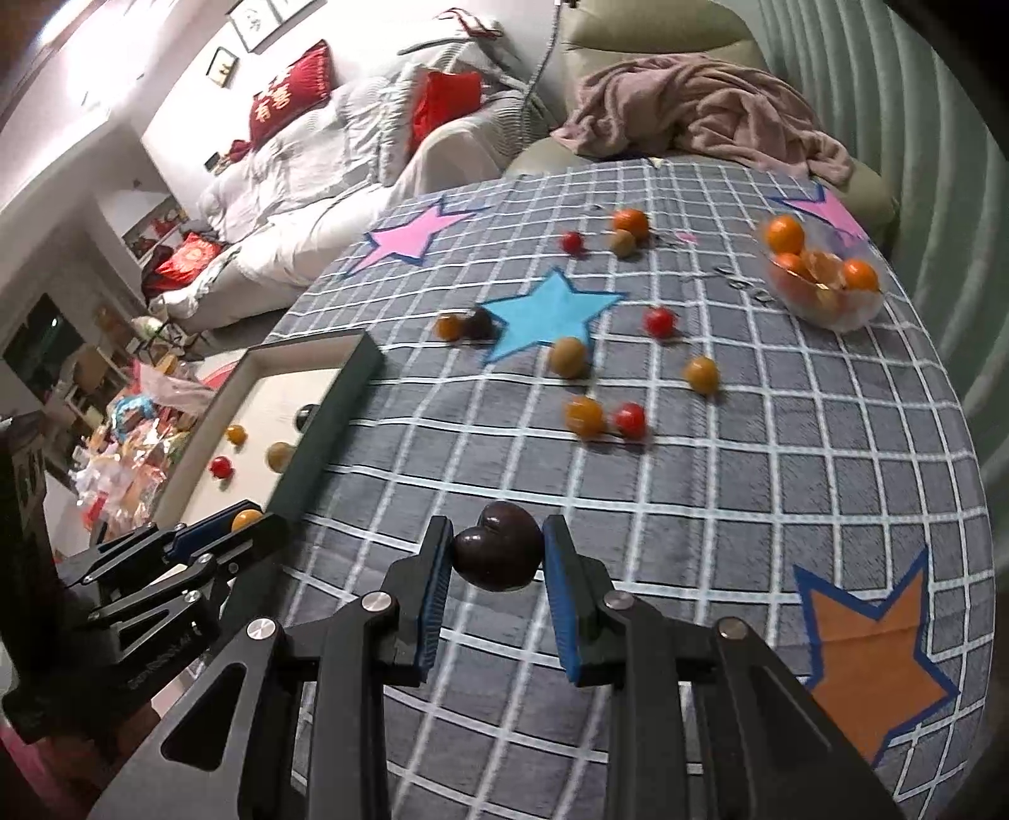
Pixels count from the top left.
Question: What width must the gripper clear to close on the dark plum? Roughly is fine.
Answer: Just about 28 mm.

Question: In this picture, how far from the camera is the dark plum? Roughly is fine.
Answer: The depth is 107 mm.

